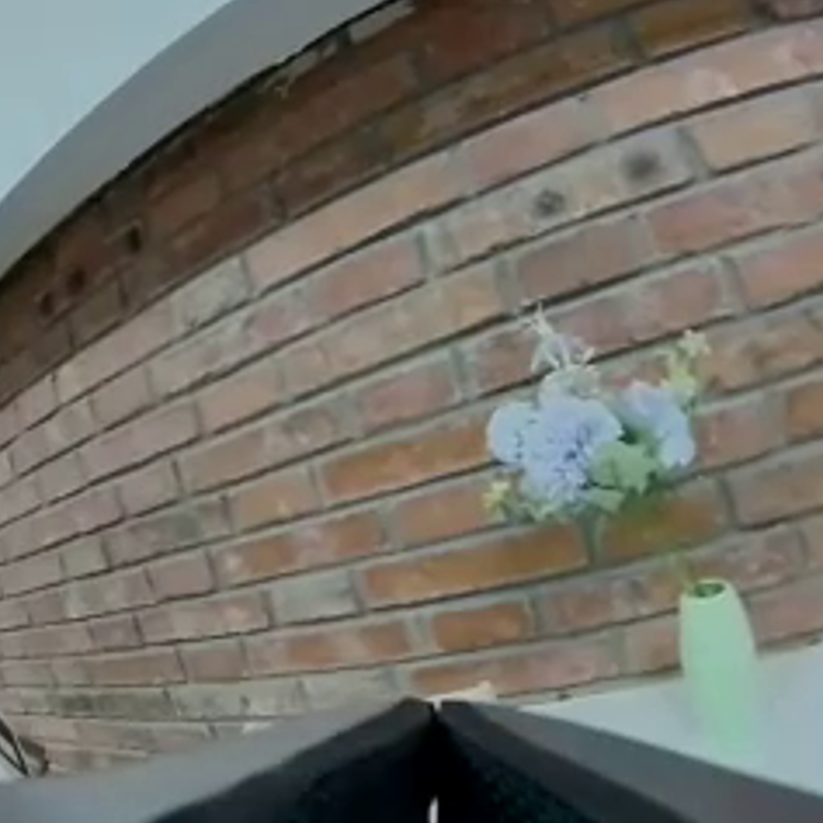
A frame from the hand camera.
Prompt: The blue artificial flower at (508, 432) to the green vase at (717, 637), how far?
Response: 21.3 cm

